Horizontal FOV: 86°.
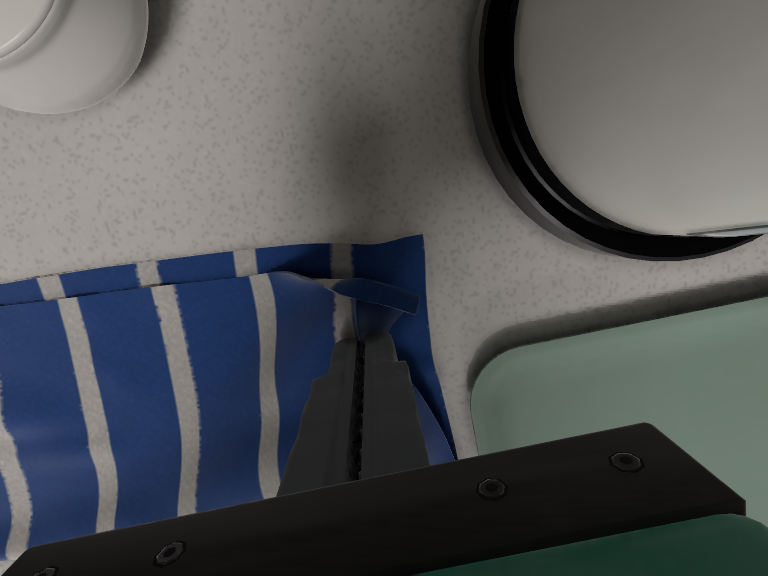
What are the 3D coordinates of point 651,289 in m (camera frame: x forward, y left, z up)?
(0.217, -0.141, -0.001)

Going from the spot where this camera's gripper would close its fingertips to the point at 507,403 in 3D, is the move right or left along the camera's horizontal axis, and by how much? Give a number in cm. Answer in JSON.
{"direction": "right", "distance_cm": 7.4}

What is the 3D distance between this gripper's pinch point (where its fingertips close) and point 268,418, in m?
0.065

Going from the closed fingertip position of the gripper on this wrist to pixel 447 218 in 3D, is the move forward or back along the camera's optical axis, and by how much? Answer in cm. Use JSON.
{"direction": "forward", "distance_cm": 2.6}

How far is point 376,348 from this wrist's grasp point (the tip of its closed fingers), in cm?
2.5

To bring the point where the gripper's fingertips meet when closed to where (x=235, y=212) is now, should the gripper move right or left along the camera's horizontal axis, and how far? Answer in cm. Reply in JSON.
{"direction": "left", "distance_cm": 6.7}

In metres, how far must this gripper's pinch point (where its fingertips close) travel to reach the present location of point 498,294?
0.080

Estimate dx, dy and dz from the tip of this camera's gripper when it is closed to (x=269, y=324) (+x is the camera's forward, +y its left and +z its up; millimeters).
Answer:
(28, 51, 13)

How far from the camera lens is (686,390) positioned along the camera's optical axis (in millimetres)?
224

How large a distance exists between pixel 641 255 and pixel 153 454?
0.268m

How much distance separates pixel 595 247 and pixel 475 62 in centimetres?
10.0

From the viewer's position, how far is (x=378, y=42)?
196mm

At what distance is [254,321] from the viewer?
0.213 m

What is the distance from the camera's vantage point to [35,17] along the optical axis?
129 mm

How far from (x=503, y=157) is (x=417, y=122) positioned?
0.154ft

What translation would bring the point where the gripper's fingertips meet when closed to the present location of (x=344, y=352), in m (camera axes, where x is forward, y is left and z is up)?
(-0.021, 0.008, 0.007)

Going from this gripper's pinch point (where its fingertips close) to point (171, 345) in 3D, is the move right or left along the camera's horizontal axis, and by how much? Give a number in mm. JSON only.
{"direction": "left", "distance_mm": 103}

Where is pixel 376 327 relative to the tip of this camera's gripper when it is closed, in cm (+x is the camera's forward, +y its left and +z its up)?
(0.4, -0.4, 1.4)

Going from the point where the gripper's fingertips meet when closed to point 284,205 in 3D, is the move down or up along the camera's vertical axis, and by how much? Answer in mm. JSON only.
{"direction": "up", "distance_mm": 73}

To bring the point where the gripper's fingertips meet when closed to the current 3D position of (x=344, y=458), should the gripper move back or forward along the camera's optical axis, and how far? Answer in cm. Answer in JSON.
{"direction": "back", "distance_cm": 8.6}
